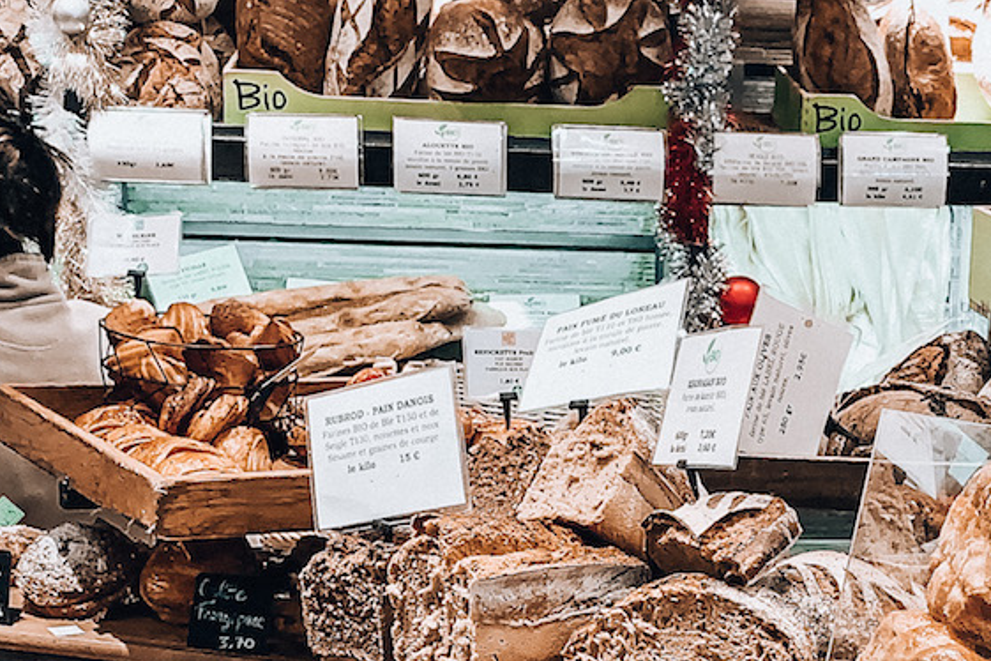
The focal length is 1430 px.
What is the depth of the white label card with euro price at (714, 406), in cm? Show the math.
Edge pixels: (725, 327), (697, 468)
True size ≈ 14.7 cm
Size in the image = √((725 - 697)² + (468 - 327)²) = 144 px
Distance from the camera = focal length · true size / size in the image = 1430 · 14.7 / 144 = 146.0 cm
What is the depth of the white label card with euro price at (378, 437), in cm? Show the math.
Edge pixels: (310, 460), (463, 434)
True size ≈ 15.7 cm
Size in the image = √((463 - 310)² + (460 - 434)²) = 155 px
Distance from the camera = focal length · true size / size in the image = 1430 · 15.7 / 155 = 144.8 cm
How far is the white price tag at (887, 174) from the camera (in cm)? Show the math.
Edge pixels: (838, 169), (948, 169)
True size ≈ 18.6 cm
Size in the image = 948 - 838 = 110 px
Distance from the camera = focal length · true size / size in the image = 1430 · 18.6 / 110 = 241.8 cm
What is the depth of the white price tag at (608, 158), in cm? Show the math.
Edge pixels: (553, 160), (665, 165)
True size ≈ 18.9 cm
Size in the image = √((665 - 553)² + (165 - 160)²) = 112 px
Distance from the camera = focal length · true size / size in the image = 1430 · 18.9 / 112 = 241.3 cm
